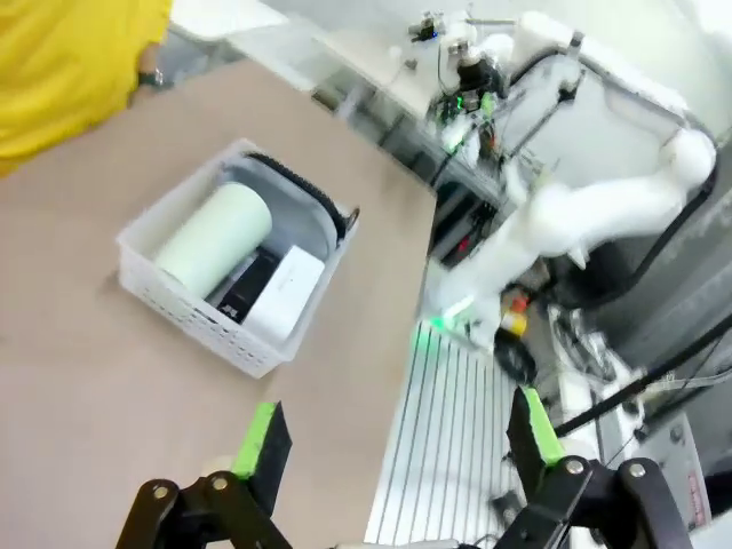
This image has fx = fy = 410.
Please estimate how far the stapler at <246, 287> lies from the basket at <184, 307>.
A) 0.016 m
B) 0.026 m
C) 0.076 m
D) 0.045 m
C) 0.076 m
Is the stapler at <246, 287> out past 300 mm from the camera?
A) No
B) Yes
B) Yes
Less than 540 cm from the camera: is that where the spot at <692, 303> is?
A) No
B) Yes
B) Yes
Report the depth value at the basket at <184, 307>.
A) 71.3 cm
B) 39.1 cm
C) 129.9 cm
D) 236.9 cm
B) 39.1 cm
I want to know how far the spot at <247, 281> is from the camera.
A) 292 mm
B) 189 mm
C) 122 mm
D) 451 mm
D) 451 mm
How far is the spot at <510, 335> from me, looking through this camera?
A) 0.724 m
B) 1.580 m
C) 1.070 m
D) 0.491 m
C) 1.070 m
